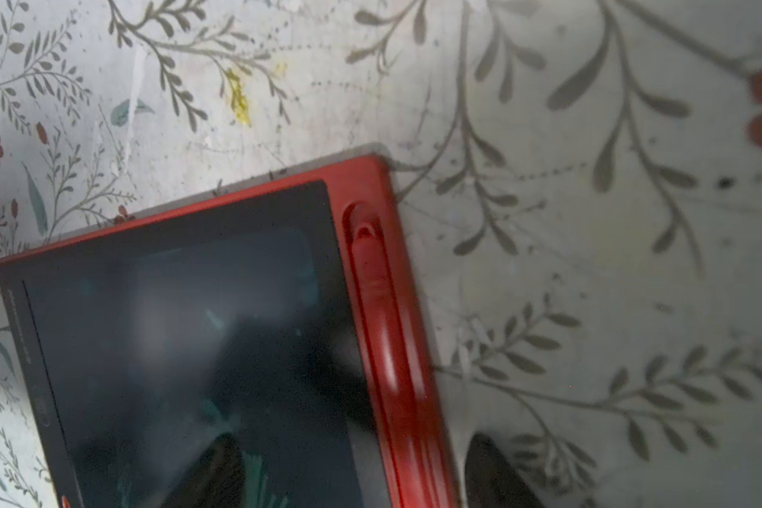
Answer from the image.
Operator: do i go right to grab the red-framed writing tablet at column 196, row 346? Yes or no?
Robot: no
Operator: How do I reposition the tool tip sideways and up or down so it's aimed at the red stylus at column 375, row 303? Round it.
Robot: Just 0 cm right and 3 cm up.
